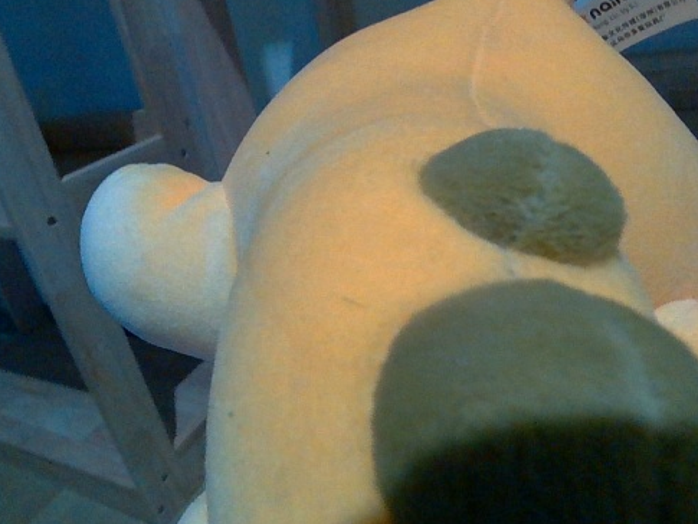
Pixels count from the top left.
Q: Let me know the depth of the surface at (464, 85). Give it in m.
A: 0.104 m.
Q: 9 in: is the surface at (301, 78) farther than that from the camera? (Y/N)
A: N.
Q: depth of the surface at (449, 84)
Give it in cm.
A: 10.4 cm.
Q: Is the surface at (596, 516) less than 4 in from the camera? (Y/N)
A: Y.
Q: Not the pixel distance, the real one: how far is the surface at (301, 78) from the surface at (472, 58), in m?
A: 0.037 m.
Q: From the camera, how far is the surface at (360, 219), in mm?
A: 68 mm.
